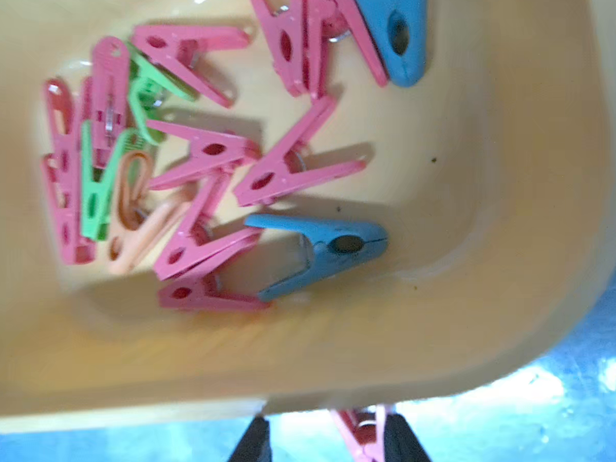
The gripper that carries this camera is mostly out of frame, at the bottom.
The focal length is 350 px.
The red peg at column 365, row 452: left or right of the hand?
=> right
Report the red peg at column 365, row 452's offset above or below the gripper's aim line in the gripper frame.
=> down 4.4 cm
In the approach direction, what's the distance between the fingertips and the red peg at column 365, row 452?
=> around 2.5 cm
